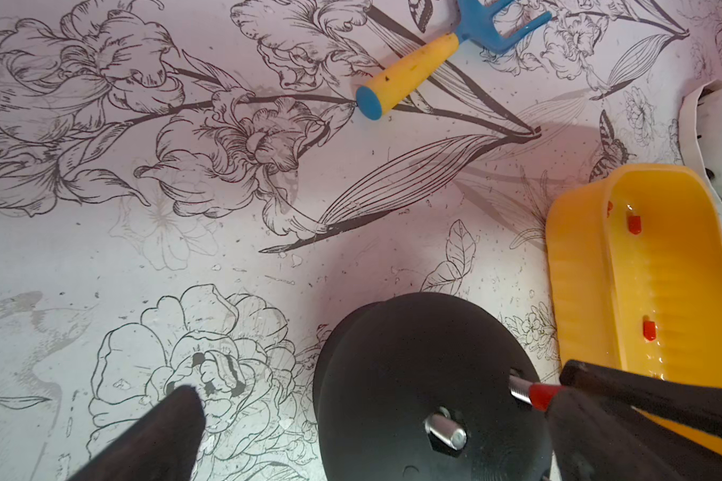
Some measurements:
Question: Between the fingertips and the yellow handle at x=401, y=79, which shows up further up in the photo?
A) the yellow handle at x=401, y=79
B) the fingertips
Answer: A) the yellow handle at x=401, y=79

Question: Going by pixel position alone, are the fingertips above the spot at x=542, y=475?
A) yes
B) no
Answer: A) yes

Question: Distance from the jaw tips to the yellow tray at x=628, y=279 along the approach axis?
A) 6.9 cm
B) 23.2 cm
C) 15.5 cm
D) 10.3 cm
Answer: B) 23.2 cm

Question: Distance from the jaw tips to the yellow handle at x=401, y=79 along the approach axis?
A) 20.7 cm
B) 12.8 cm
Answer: A) 20.7 cm

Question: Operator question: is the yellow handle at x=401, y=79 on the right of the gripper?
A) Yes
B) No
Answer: A) Yes

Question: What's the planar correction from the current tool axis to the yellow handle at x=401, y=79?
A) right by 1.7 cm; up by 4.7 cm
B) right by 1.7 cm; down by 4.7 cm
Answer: A) right by 1.7 cm; up by 4.7 cm

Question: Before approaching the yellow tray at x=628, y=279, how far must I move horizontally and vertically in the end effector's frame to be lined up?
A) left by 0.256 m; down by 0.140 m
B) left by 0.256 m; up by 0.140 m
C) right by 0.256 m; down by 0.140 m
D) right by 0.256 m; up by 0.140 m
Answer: C) right by 0.256 m; down by 0.140 m

